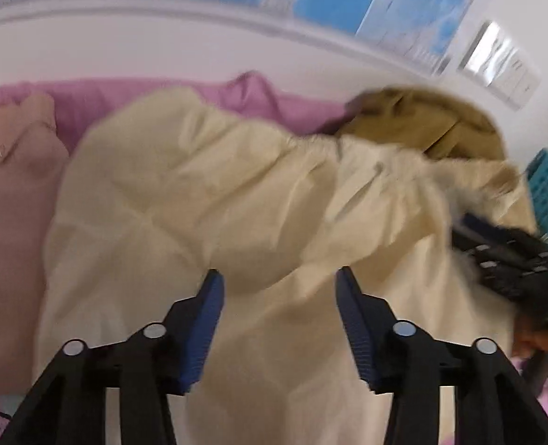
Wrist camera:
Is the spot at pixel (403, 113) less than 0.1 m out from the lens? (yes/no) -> no
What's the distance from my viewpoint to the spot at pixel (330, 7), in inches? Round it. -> 8 in
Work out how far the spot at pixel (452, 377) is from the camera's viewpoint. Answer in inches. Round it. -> 2 in
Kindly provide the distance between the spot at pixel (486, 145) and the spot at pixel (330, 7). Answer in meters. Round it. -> 0.31 m
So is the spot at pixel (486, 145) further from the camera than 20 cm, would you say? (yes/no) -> yes
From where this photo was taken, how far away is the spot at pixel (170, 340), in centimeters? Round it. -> 7 cm
